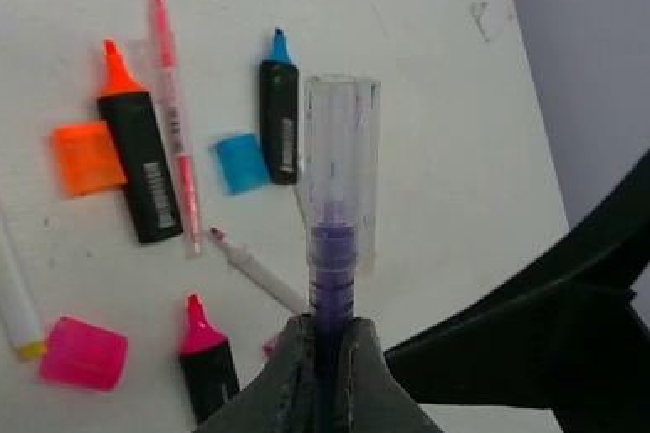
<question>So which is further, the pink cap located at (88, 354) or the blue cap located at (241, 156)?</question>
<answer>The blue cap</answer>
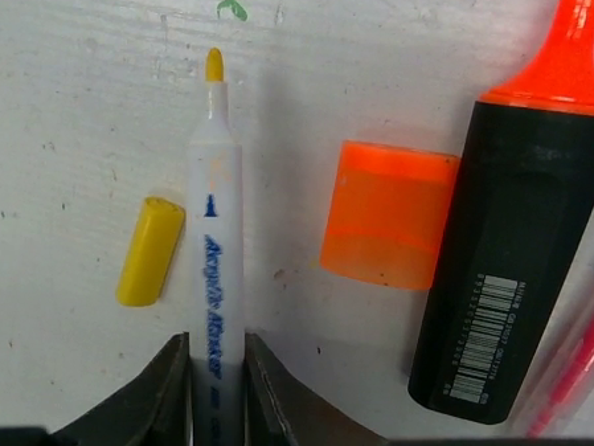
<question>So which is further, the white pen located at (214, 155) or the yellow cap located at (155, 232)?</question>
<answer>The yellow cap</answer>
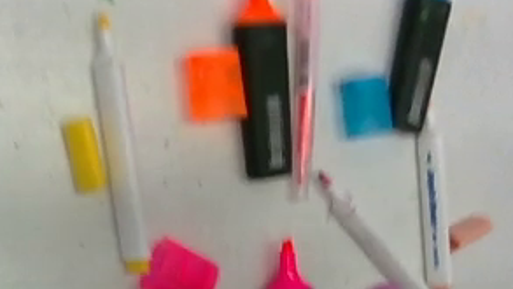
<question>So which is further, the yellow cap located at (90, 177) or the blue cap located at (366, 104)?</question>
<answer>The blue cap</answer>
